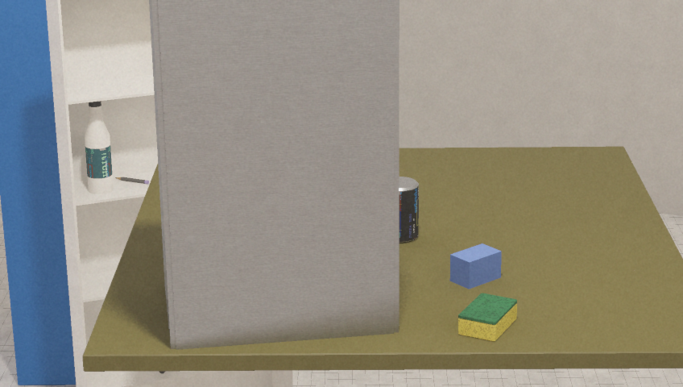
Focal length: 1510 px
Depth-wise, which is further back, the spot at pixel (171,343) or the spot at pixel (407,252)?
spot at pixel (407,252)

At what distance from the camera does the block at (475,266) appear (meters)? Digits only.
2.63

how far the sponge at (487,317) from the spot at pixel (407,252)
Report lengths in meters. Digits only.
0.39

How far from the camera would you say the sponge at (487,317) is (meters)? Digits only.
2.44

